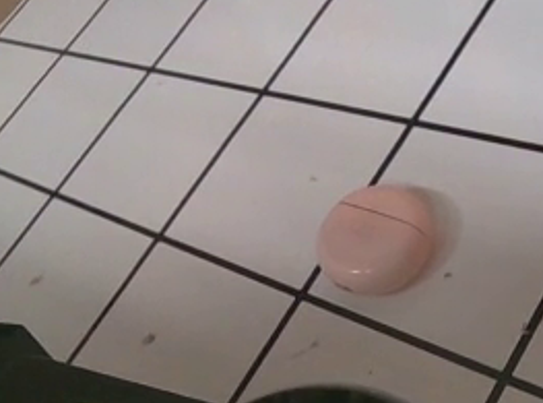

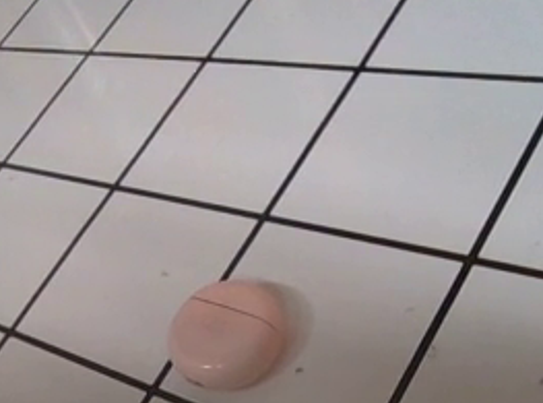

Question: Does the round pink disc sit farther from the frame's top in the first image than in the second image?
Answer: no

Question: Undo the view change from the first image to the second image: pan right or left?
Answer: left

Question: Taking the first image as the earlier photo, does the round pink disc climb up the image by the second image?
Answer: no

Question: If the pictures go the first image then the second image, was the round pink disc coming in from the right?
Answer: yes

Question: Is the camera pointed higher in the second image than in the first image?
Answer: yes

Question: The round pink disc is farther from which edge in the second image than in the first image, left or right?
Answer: right

